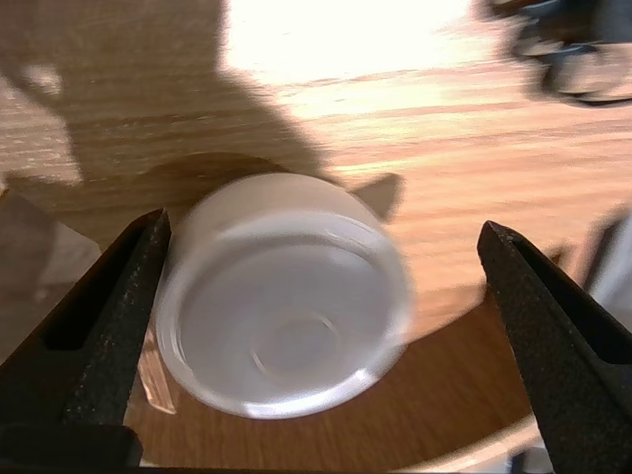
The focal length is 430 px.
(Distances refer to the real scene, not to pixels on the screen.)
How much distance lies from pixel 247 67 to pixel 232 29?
1.2cm

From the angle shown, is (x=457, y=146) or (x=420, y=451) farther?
(x=420, y=451)

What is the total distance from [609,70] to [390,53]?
8.2cm

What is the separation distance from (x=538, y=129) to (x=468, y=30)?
2.06 inches

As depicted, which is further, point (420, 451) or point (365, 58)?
point (420, 451)

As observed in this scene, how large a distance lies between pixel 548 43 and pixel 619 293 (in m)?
0.552

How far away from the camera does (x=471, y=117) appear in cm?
16.3

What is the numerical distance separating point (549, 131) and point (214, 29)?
0.432ft

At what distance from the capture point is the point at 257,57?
13.7cm

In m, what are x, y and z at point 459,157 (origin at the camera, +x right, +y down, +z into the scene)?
(0.056, -0.032, 0.173)

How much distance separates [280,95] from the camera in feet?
0.479

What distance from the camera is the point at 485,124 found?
166mm

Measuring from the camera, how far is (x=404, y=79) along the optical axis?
15.0cm

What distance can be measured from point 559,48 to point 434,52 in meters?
0.045

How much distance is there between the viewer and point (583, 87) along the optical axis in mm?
162

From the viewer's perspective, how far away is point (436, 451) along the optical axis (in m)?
0.285

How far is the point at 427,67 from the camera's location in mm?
149

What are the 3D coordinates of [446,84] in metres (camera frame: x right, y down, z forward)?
(0.046, -0.054, 0.154)

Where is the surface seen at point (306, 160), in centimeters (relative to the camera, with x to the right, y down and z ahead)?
(-0.4, -2.8, 16.1)

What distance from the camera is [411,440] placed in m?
0.291
